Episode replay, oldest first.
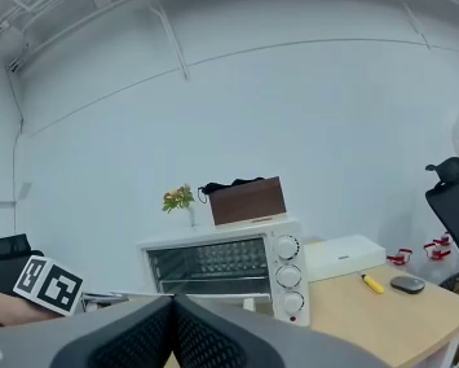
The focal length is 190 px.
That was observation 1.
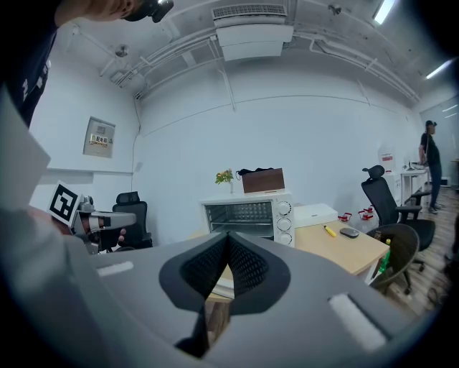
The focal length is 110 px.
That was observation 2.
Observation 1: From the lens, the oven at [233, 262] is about 25 inches away.
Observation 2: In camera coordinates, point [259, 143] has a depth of 49 inches.
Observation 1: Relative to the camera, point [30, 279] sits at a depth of 6 inches.
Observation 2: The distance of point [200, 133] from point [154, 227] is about 65 inches.
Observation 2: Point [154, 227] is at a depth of 60 inches.
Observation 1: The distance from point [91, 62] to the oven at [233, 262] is 79 inches.
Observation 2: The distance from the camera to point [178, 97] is 57 inches.
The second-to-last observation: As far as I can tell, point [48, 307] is 6 inches from the camera.
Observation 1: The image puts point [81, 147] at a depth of 51 inches.
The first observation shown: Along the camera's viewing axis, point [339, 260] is 25 inches out.
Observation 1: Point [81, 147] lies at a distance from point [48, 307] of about 62 inches.
